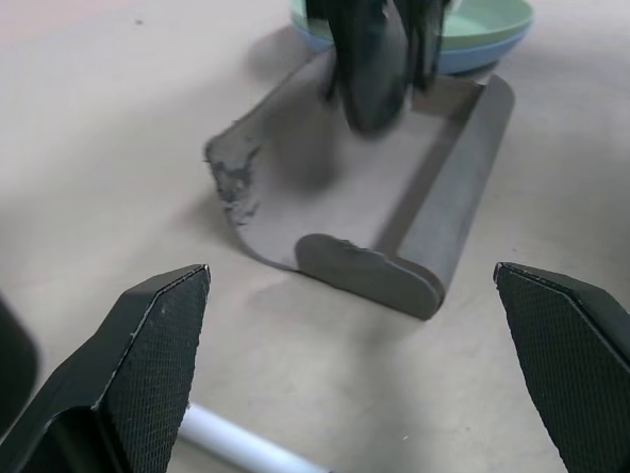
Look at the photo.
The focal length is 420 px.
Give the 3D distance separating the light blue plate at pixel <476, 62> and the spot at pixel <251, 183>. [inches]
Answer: 7.7 inches
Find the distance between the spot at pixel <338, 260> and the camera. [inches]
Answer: 6.0 inches
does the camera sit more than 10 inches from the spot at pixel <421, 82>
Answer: no
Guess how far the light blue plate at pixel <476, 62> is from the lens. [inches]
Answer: 11.1 inches
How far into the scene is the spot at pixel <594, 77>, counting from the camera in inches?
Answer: 11.3 inches
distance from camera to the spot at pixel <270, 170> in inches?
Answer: 7.4 inches
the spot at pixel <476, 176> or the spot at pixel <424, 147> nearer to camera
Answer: the spot at pixel <476, 176>
